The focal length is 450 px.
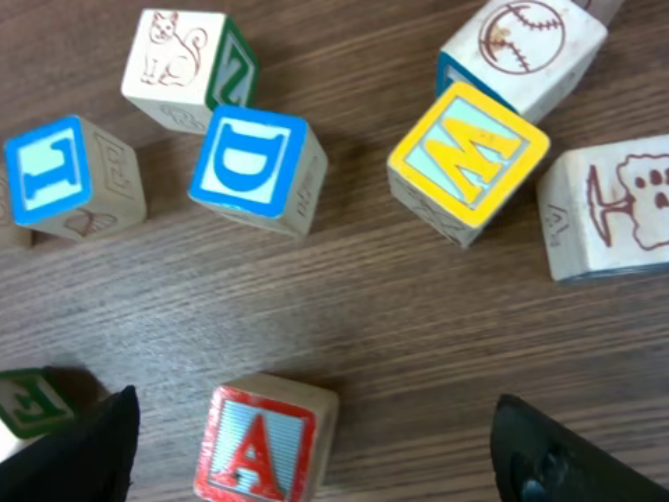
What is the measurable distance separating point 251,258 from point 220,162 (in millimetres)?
39

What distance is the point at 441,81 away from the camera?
138 mm

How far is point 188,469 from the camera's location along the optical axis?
149mm

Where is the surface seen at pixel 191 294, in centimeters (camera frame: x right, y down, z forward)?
(-5.1, 1.6, 15.8)

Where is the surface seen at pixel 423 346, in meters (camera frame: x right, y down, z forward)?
(0.027, 0.030, 0.142)

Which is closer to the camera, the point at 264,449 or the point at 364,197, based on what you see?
the point at 264,449

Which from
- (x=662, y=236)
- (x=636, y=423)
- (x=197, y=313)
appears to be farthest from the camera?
(x=197, y=313)

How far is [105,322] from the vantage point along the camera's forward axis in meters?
0.163

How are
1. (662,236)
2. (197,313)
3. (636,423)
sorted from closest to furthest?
(662,236) → (636,423) → (197,313)

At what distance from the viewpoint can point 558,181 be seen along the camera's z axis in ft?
0.392

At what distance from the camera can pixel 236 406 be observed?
11.8 cm

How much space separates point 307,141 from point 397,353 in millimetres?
70

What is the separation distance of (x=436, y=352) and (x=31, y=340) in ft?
0.492

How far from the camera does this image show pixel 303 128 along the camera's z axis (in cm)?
12.6

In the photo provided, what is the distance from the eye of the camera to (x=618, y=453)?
128 mm

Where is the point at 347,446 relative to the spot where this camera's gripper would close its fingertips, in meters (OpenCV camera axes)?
(0.008, 0.026, 0.046)

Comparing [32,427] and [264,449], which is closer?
[264,449]

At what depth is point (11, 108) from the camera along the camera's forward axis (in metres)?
0.187

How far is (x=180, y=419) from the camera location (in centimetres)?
15.2

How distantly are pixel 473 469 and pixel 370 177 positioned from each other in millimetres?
95

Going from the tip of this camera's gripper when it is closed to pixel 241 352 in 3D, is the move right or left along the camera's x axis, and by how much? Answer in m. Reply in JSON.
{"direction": "left", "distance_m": 0.027}

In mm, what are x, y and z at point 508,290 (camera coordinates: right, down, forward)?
(53, 12, 140)

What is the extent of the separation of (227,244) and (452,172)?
3.20 inches

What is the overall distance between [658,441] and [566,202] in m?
0.072

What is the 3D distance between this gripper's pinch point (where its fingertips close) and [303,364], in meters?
0.053

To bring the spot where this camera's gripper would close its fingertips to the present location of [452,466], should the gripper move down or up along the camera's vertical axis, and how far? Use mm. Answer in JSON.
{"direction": "down", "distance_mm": 29}

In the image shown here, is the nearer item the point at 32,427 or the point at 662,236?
the point at 662,236
